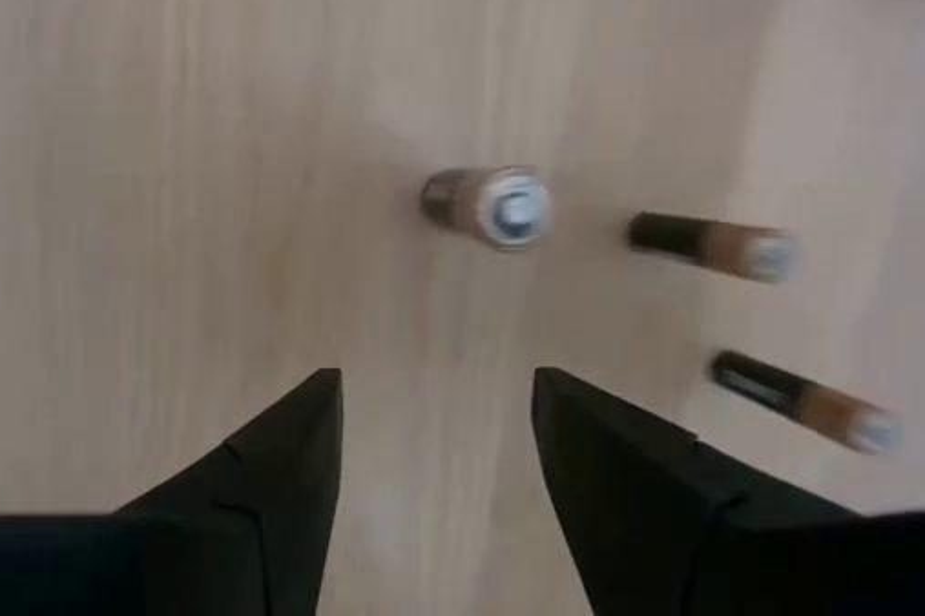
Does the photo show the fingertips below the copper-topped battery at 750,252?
Yes.
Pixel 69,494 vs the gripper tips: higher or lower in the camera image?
In the camera image, pixel 69,494 appears lower than the gripper tips.
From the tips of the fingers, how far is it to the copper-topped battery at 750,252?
Right now, the copper-topped battery at 750,252 is 2.4 inches from the gripper tips.
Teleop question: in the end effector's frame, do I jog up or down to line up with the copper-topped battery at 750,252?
To aim directly at the copper-topped battery at 750,252, the end effector must shift, in its own frame, up.
